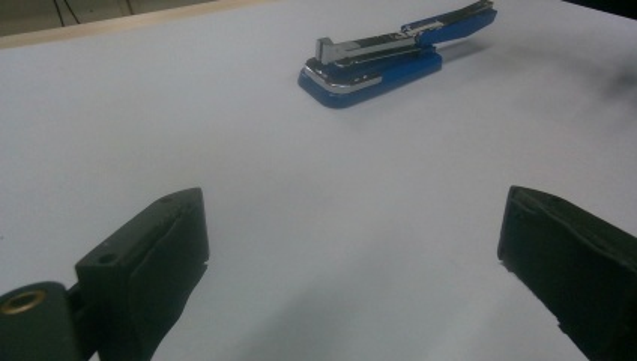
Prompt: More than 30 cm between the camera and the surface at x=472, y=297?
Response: No.

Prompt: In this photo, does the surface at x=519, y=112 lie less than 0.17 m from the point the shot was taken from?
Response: No.

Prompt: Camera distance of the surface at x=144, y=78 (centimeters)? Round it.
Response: 27

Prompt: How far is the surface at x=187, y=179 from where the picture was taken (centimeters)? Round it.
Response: 19

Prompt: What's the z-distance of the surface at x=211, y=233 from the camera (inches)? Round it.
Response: 7

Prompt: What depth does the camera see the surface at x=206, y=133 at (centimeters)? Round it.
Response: 22

